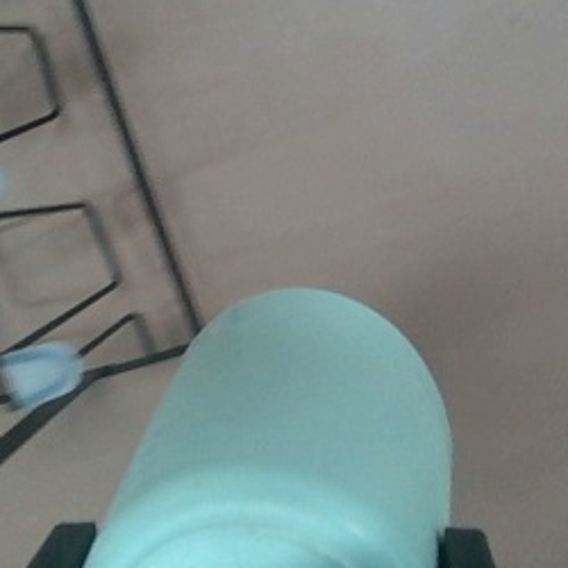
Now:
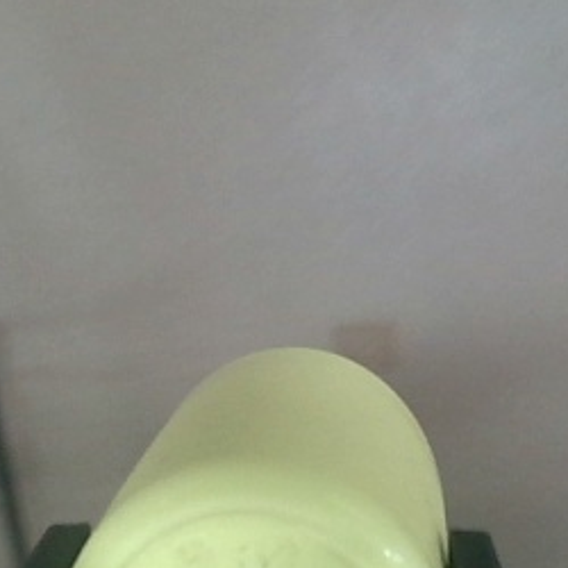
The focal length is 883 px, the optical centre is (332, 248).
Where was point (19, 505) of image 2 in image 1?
[121, 95]
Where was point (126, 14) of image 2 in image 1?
out of view
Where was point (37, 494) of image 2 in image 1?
[137, 80]
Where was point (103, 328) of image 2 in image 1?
out of view
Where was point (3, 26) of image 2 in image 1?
out of view
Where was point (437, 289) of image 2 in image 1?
out of view
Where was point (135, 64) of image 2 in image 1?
out of view
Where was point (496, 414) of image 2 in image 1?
out of view
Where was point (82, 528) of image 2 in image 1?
on the gripper
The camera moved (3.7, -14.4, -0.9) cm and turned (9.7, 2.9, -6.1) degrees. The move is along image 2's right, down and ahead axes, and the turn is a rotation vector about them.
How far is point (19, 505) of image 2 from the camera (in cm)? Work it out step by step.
Same point in image 1: (121, 95)
Lens distortion: small
With the camera's turn undone = (121, 95) rotated by (-9.7, -2.9, 6.1) degrees = (87, 221)
Parallax in y = 221 - 505 = -284 px
Pixels from centre = 221 - 248 = -27 px
Depth = (focal length · move down - pixels from centre · move ahead) / parallax = (883 · (-14.4) - (-27) · (-0.9)) / (-284) = (-12715.2 - 24.3) / (-284) = -12739.5 / (-284) = 44.9 cm
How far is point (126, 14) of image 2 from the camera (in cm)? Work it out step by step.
Same point in image 1: out of view, so can't triangulate
Depth by eye ≈ 42.9 cm
